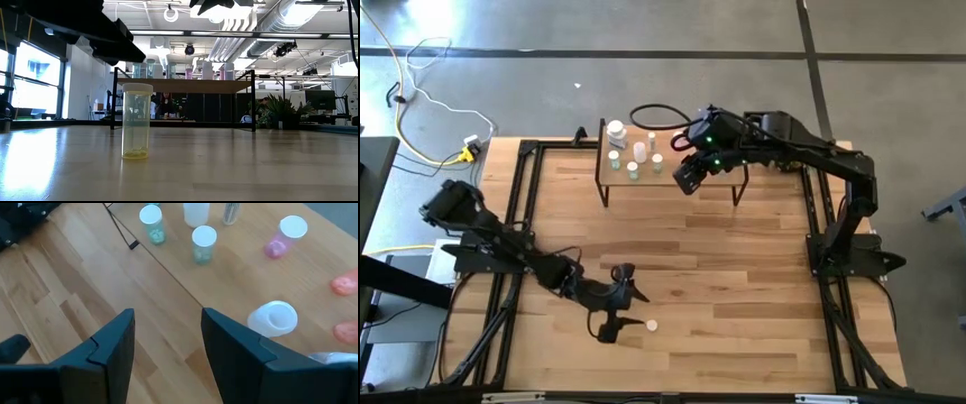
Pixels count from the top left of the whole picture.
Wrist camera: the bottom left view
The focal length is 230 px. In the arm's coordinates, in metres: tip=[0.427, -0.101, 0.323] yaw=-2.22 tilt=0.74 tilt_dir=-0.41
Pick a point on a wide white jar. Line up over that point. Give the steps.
Wide white jar: pixel (275, 320)
Going straight down, the gripper lands at: (194, 349)
Offset right in the picture ~ 0.084 m
Offset up in the picture ~ 0.016 m
Picture right, in the arm's axes = (cos(yaw), sin(yaw)) = (cos(-2.22), sin(-2.22)) = (-0.605, -0.797)
Picture up, in the arm's axes = (-sin(yaw), cos(yaw)) = (0.797, -0.605)
Move = offset right * picture right + offset up * picture up = 0.084 * (-0.605, -0.797) + 0.016 * (0.797, -0.605) = (-0.038, -0.077) m
New position = tip + move = (0.427, -0.101) + (-0.038, -0.077) = (0.389, -0.178) m
Distance to move = sqrt((-0.038)**2 + (-0.077)**2) = 0.086 m
Lined up before moving (within 0.02 m)? 0.086 >= 0.02, so no
